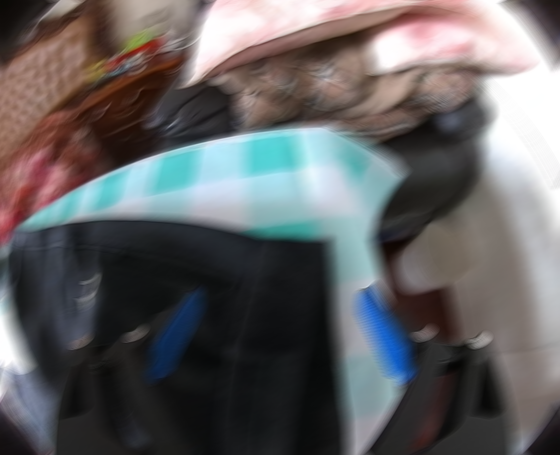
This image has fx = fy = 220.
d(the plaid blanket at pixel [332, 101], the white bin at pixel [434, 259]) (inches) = 25.5
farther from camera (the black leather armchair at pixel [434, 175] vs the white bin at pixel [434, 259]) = white bin
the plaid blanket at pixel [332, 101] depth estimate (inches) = 13.9
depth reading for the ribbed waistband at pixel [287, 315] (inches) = 4.9
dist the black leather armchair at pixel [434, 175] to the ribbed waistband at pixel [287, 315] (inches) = 20.9
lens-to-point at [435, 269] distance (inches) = 24.6
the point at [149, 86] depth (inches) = 21.7
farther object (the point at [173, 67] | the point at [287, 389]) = point at [173, 67]
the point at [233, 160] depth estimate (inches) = 8.8
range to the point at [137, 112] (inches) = 24.2
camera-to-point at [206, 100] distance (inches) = 13.0
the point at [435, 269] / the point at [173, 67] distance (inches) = 46.7
